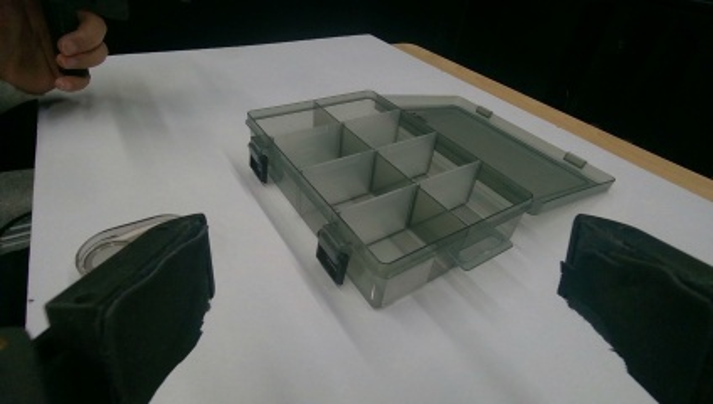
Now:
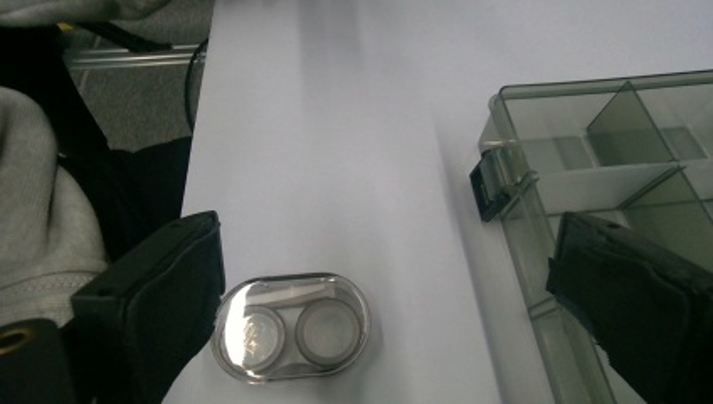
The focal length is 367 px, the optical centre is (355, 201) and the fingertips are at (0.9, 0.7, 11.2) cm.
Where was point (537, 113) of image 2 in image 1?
[277, 127]
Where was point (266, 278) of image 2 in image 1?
[115, 227]
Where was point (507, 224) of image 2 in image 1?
[278, 183]
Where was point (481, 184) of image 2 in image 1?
[255, 163]
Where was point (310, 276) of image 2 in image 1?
[147, 219]
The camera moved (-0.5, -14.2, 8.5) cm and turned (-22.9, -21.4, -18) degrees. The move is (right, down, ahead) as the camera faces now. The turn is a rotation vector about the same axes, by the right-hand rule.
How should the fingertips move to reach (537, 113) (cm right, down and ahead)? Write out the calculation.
In image 1: (277, 127)
Lens distortion: small
Corrected for the turn = (277, 127) rotated by (22.9, 21.4, 18) degrees = (473, -52)
Parallax in y = -52 − 113 = -165 px
Pixels from centre = -52 − 201 = -253 px
Depth = (focal length × move down − pixels from centre × move ahead) ÷ parallax = (367 × (-14.2) − (-253) × 8.5) ÷ (-165) = (-5211.4 − (-2150.5)) ÷ (-165) = -3060.9 ÷ (-165) = 18.6 cm
Right of the camera = (x − centre x) × depth ÷ focal length = (537 − 355) × 18.6 ÷ 367 = 9.2 cm
Down from the camera = (y − centre y) × depth ÷ focal length = (113 − 201) × 18.6 ÷ 367 = -4.5 cm
Offset = (right, down, depth) − fingertips = (9.2, -4.5, 18.6) − (0.9, 0.7, 11.2) = (8.3, -5.2, 7.4) cm
Would closing now pinch that exact spot? no
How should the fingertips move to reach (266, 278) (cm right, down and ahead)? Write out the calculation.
In image 1: (115, 227)
Lens distortion: small
Corrected for the turn = (115, 227) rotated by (22.9, 21.4, 18) degrees = (292, 32)
Parallax in y = 32 − 278 = -246 px
Pixels from centre = 32 − 201 = -169 px
Depth = (focal length × move down − pixels from centre × move ahead) ÷ parallax = (367 × (-14.2) − (-169) × 8.5) ÷ (-246) = (-5211.4 − (-1436.5)) ÷ (-246) = -3774.9 ÷ (-246) = 15.3 cm
Right of the camera = (x − centre x) × depth ÷ focal length = (266 − 355) × 15.3 ÷ 367 = -3.7 cm
Down from the camera = (y − centre y) × depth ÷ focal length = (278 − 201) × 15.3 ÷ 367 = 3.2 cm
Offset = (right, down, depth) − fingertips = (-3.7, 3.2, 15.3) − (0.9, 0.7, 11.2) = (-4.6, 2.5, 4.1) cm
Would closing now pinch that exact spot? no
